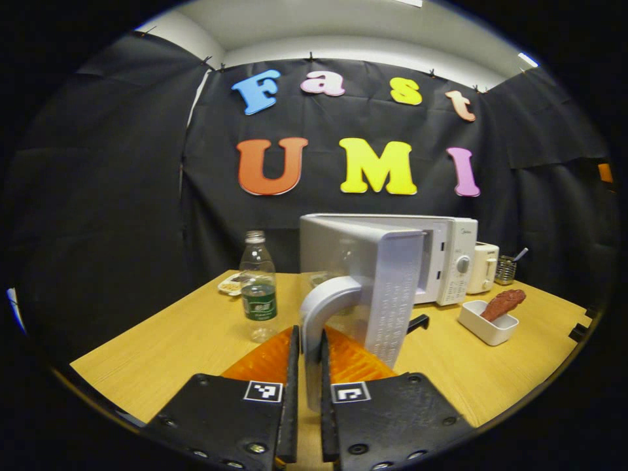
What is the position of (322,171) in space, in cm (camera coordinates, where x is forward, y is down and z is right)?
(80.3, -29.1, 3.5)

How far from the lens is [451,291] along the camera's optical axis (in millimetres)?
390

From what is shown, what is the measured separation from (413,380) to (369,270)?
0.070 metres

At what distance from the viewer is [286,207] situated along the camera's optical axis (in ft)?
2.621

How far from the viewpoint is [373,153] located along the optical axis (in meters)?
0.800

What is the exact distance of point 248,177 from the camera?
0.787 meters

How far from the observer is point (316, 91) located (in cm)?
77.7

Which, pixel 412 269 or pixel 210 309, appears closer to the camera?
pixel 412 269

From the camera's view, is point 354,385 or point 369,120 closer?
point 354,385

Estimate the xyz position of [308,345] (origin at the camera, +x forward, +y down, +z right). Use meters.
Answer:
(0.113, 0.077, -0.004)

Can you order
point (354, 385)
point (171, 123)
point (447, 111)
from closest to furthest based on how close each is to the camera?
point (354, 385)
point (171, 123)
point (447, 111)

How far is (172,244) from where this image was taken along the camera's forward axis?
2.213 ft

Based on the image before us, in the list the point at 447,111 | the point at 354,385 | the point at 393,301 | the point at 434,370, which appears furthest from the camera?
the point at 447,111

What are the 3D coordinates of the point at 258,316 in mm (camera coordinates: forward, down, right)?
(297, 145, -87)

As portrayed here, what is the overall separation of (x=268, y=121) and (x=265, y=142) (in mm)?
130

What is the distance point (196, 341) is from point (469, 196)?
1127 millimetres

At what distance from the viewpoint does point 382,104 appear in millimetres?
776

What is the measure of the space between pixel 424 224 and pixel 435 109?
914 millimetres

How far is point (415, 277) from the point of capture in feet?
0.366

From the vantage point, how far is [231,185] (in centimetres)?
77.6

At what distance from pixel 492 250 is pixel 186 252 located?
3.461ft

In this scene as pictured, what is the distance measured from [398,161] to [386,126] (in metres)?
0.201

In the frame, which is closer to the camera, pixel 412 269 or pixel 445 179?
pixel 412 269
